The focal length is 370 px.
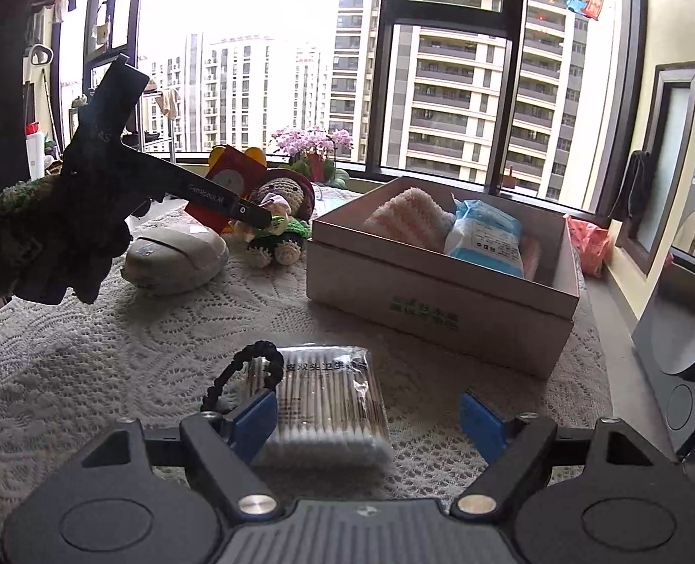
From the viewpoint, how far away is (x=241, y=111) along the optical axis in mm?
2191

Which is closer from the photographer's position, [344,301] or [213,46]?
[344,301]

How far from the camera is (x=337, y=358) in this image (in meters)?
0.212

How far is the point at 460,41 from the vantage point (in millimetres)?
1565

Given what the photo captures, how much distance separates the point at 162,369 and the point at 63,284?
0.107m

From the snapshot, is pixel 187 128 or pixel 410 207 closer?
pixel 410 207

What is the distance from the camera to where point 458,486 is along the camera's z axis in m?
0.164

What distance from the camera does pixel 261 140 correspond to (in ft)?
7.389

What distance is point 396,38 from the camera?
1657 millimetres

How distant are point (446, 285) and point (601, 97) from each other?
6.614 ft

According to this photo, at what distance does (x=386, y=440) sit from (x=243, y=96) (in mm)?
2448

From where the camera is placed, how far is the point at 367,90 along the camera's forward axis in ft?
6.161

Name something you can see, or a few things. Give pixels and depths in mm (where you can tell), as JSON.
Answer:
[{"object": "black bead bracelet", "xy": [243, 369]}, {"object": "doll", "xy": [282, 210], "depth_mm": 346}, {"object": "beige case", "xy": [178, 265], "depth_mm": 295}]

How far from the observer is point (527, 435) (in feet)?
0.249

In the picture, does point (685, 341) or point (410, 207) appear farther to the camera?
point (685, 341)

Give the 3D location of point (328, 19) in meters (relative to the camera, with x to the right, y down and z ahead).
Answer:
(-0.130, -1.502, 1.735)

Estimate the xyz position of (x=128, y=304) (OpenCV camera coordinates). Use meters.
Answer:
(-0.193, 0.017, 0.287)

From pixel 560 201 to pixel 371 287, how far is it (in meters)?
1.968
